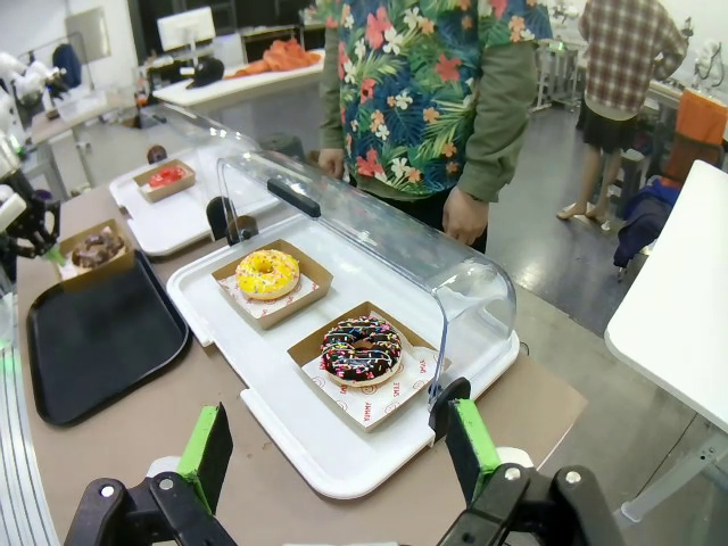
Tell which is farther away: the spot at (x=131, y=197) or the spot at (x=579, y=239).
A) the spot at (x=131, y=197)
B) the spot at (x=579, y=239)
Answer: B
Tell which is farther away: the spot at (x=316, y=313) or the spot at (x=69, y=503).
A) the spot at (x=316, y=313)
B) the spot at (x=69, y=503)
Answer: A
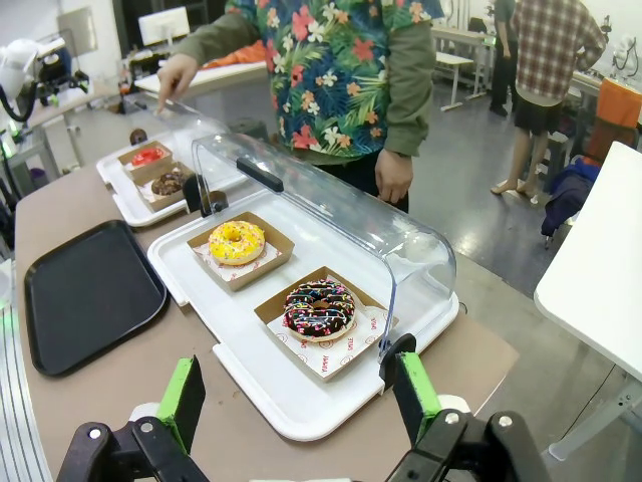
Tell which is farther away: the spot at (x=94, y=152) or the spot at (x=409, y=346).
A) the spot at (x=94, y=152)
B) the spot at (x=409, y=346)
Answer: A
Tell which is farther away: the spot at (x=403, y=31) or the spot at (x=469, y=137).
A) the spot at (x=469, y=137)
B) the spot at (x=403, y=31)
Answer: A
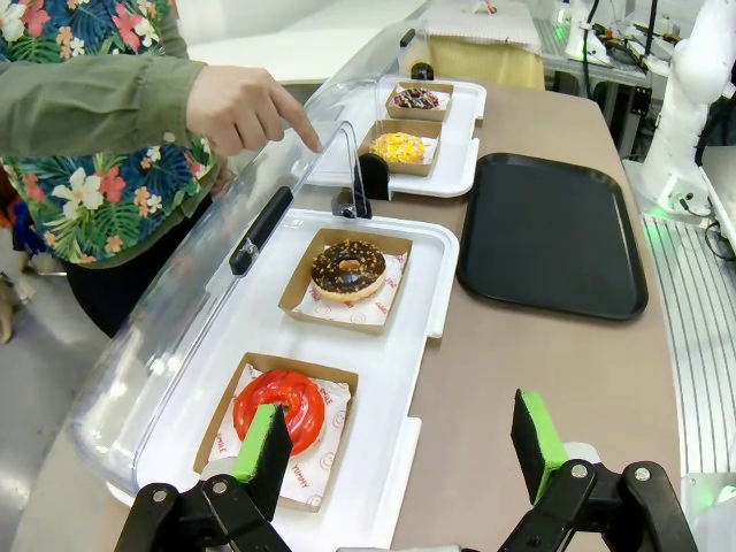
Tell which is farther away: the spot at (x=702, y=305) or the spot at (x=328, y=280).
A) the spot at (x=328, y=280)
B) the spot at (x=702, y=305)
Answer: B
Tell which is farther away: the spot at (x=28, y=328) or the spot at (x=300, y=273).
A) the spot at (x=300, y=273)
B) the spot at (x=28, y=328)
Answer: B
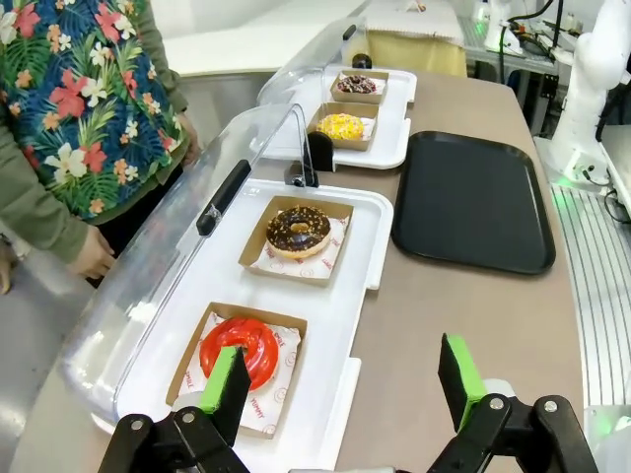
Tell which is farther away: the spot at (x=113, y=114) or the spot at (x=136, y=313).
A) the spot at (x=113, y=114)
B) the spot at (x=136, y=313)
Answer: A
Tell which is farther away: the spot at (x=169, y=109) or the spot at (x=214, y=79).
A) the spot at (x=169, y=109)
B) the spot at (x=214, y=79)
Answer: B
